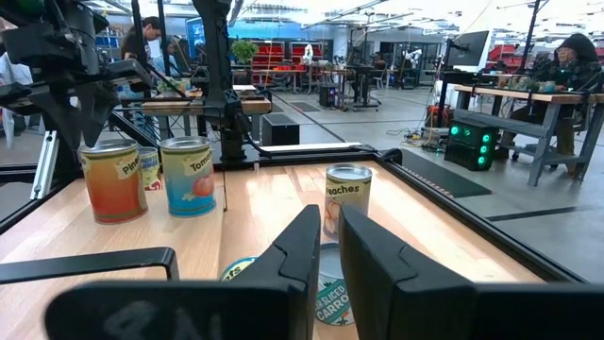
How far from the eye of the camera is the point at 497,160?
340.3cm

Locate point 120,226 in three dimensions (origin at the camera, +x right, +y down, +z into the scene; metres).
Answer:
(-0.240, 0.074, 0.398)

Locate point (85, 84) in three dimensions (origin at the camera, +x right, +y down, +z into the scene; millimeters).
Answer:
(-275, -108, 381)

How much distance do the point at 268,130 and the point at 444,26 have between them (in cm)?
398.5

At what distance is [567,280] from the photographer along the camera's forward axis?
0.35 m

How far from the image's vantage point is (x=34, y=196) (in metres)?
0.57

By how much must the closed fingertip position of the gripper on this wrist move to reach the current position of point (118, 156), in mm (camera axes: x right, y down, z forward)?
(-245, -36, 276)

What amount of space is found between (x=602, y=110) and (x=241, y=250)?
3.68 m

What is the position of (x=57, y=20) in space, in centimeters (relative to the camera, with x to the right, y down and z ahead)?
(-31.8, -19.3, 39.0)

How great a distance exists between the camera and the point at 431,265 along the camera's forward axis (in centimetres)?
6.3

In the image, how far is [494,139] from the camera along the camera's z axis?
9.846ft

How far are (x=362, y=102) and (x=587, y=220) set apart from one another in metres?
3.37

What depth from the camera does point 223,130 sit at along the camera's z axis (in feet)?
2.40

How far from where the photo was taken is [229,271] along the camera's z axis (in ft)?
0.95

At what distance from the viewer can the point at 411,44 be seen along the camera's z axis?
4.79 meters

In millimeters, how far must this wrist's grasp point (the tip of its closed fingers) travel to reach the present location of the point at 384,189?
549

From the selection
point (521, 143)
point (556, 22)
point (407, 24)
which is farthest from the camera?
point (407, 24)

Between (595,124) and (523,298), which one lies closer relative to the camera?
(523,298)

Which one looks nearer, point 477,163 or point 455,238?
point 455,238

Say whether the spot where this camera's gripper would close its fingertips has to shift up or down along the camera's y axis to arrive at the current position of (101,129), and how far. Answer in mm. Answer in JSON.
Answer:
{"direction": "up", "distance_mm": 72}

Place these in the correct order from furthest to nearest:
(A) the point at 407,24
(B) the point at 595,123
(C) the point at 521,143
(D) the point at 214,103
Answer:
(A) the point at 407,24 → (C) the point at 521,143 → (B) the point at 595,123 → (D) the point at 214,103

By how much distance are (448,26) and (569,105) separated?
2.42 meters

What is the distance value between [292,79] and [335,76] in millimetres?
707

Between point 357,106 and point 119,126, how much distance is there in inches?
177.74

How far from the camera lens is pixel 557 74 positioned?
2.72m

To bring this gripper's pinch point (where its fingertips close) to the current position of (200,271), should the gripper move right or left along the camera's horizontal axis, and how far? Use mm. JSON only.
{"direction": "left", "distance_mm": 115}

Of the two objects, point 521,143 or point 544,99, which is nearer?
point 544,99
